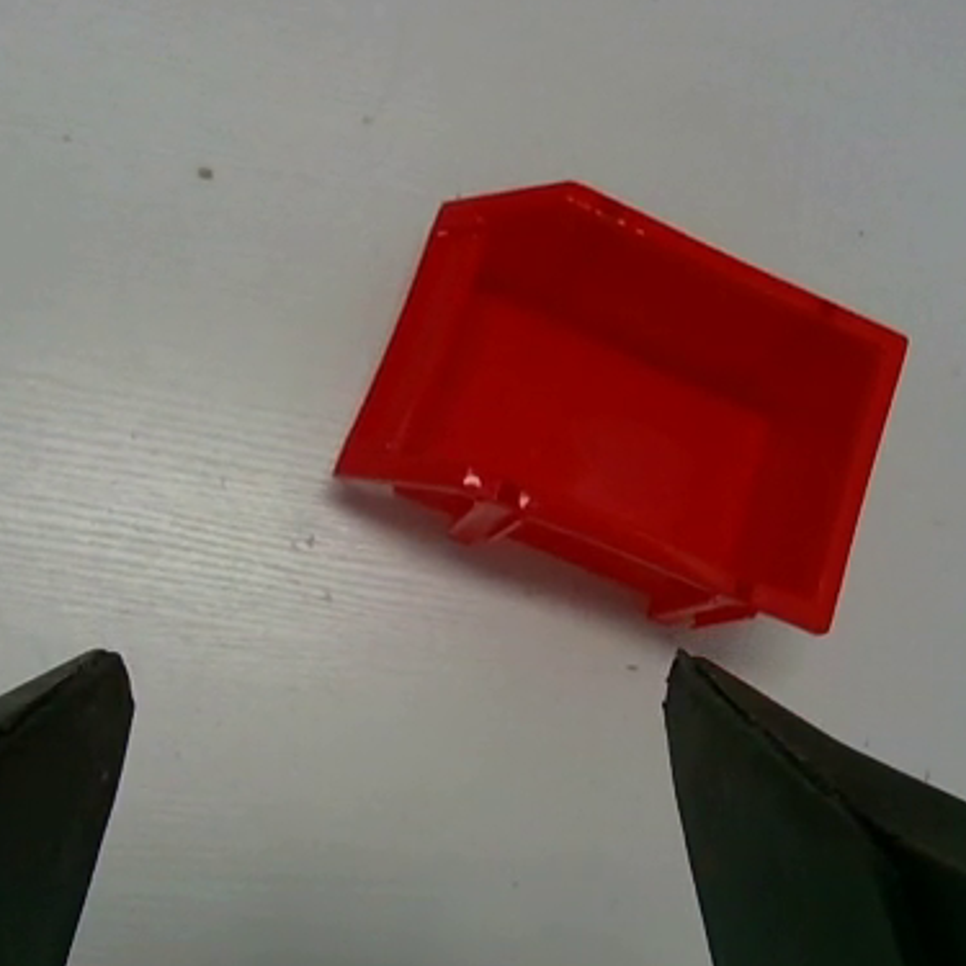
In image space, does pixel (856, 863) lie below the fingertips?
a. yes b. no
a. yes
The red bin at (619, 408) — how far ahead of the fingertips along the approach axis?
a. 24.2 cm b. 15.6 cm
a. 24.2 cm
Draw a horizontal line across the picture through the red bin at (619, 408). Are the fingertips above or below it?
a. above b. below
b. below
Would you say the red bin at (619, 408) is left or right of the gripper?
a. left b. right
b. right
